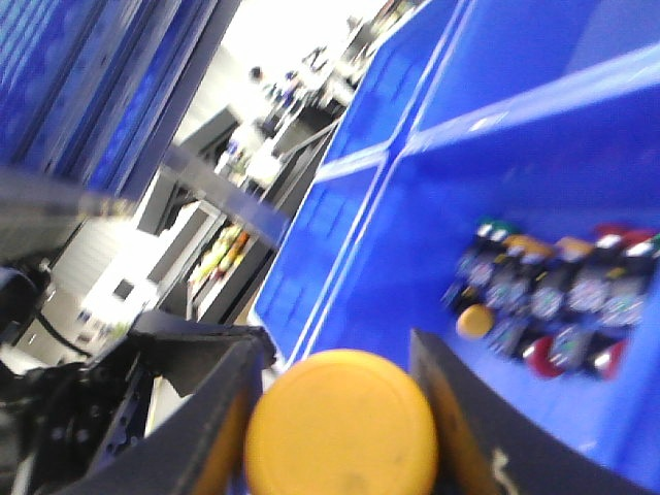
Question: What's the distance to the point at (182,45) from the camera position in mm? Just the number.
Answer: 945

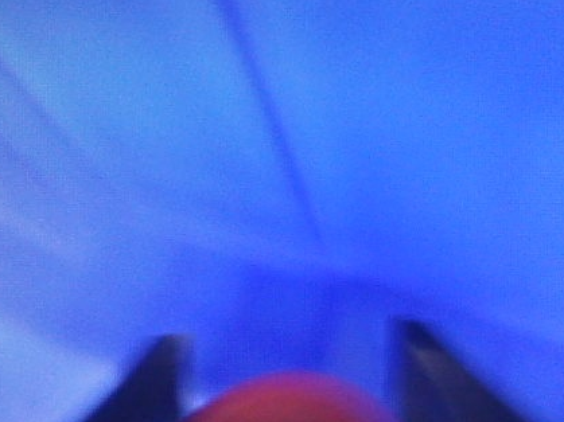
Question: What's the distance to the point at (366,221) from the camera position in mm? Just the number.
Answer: 151

